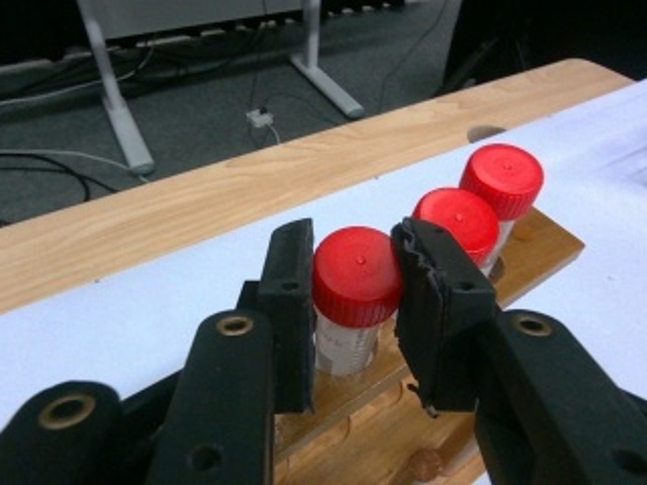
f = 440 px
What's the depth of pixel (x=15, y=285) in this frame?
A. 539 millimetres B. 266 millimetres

B. 266 millimetres

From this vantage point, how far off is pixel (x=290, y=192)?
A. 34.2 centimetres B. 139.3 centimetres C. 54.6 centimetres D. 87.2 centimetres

A. 34.2 centimetres

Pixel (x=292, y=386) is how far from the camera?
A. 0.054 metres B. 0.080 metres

B. 0.080 metres

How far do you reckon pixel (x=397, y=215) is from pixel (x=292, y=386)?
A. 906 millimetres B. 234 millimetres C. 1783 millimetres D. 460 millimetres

B. 234 millimetres

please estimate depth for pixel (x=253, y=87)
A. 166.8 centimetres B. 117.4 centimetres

A. 166.8 centimetres

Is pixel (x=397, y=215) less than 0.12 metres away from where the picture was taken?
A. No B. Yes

A. No

